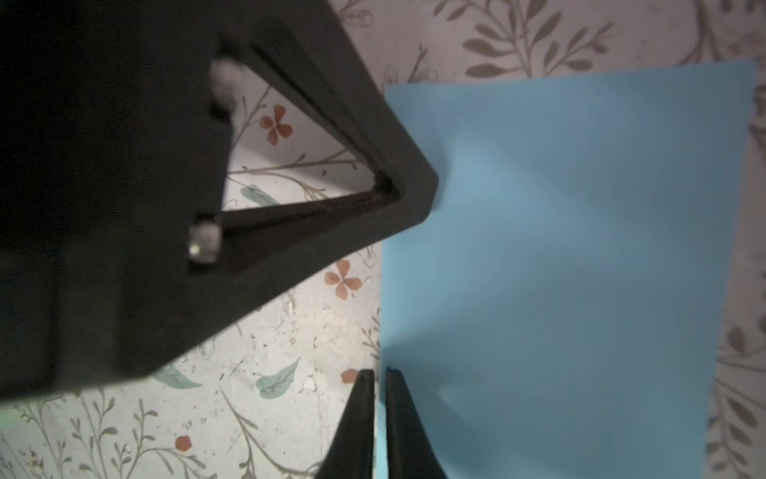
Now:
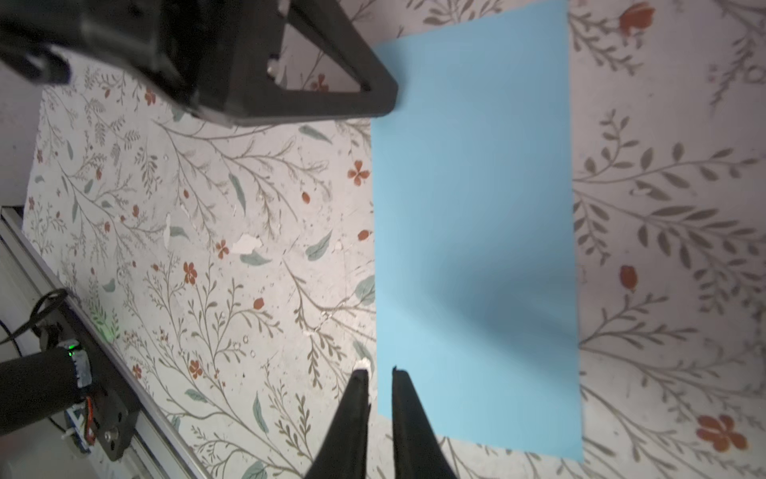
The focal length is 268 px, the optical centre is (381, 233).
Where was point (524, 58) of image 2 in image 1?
[640, 142]
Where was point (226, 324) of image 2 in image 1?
[133, 462]
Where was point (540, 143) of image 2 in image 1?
[654, 289]
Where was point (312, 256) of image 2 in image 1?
[267, 392]
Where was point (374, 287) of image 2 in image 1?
hidden
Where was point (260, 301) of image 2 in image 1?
[185, 440]
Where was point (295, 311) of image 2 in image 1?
[240, 465]
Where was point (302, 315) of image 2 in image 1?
[252, 473]
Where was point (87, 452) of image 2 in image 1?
out of view
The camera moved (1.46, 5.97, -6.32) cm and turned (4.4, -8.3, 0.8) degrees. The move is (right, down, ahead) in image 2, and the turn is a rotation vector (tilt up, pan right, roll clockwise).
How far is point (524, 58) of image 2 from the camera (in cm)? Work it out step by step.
Same point in image 1: (640, 142)
Lens distortion: small, but non-square pixels can throw off triangulation
Depth by eye ~ 12.9 cm
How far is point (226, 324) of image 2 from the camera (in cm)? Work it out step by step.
Same point in image 1: (133, 462)
Lens distortion: small, but non-square pixels can throw off triangulation
Depth by eye ~ 21.5 cm
